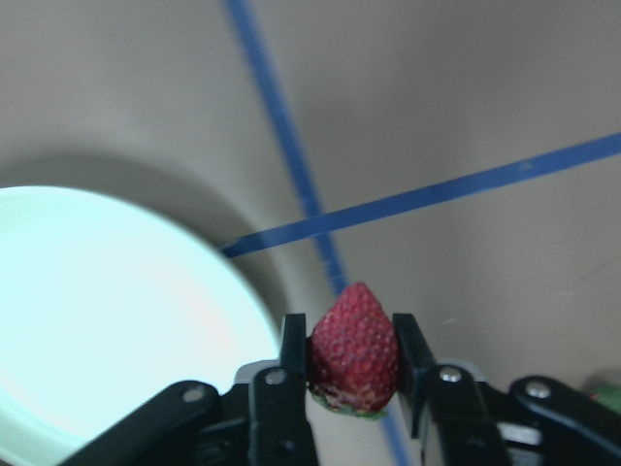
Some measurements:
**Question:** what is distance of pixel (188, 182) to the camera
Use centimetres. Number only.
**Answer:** 21.2

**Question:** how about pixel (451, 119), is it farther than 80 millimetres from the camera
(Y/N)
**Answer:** Y

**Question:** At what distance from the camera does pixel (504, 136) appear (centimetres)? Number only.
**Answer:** 19.9

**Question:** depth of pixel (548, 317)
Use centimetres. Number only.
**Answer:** 23.7

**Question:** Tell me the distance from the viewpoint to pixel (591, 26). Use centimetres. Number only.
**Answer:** 18.0

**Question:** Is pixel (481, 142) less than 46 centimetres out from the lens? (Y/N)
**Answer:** Y

